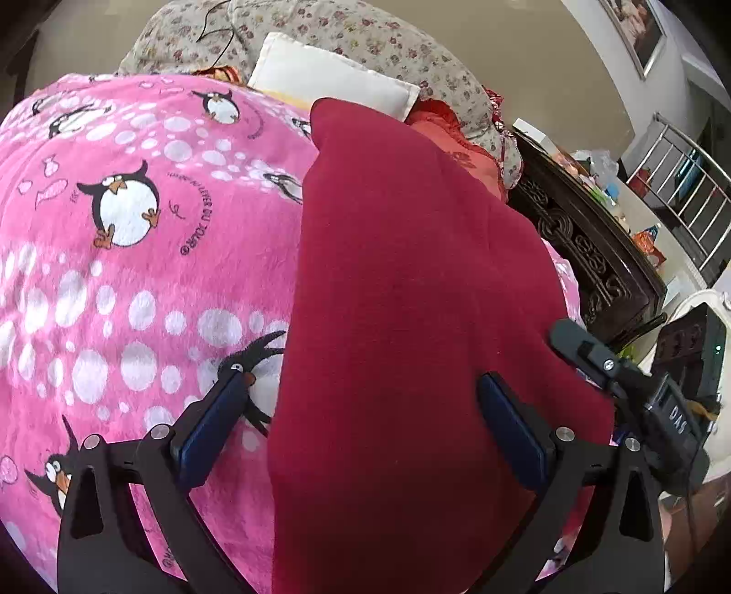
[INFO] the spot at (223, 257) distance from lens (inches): 4
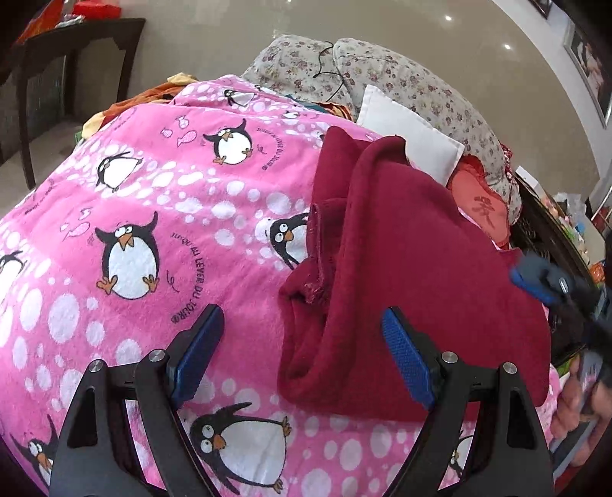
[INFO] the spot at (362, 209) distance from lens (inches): 6
